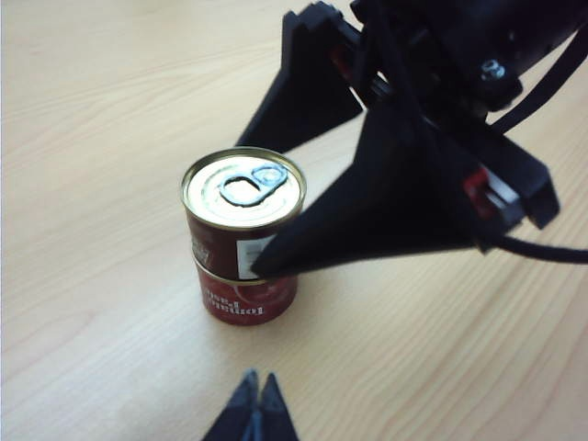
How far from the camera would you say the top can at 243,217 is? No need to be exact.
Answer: 17 cm
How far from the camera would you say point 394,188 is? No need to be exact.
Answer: 15 cm
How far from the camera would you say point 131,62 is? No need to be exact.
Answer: 45 cm
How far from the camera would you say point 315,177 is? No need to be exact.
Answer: 32 cm
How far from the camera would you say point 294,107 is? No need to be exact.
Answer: 21 cm
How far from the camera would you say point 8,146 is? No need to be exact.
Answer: 33 cm
